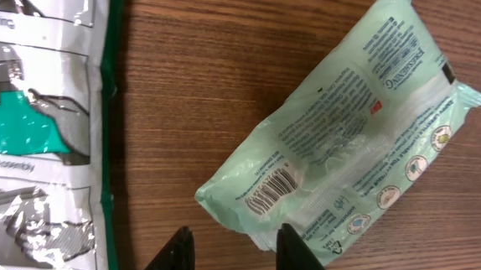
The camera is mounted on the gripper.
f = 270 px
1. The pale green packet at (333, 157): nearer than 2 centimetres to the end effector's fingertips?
No.
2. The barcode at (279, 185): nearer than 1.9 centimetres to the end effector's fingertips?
No.
